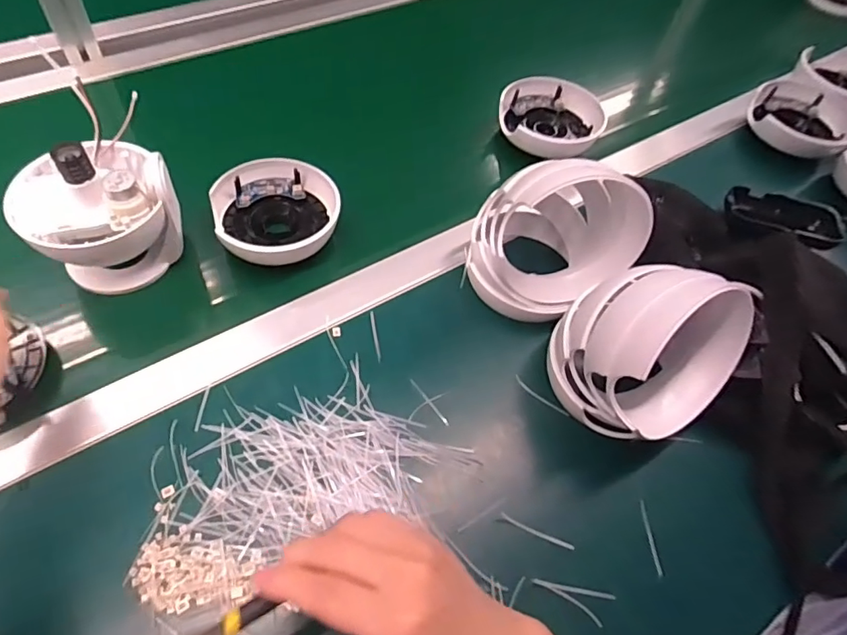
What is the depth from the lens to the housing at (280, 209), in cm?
47.1
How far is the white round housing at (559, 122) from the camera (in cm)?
57.2
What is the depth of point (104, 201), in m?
0.367
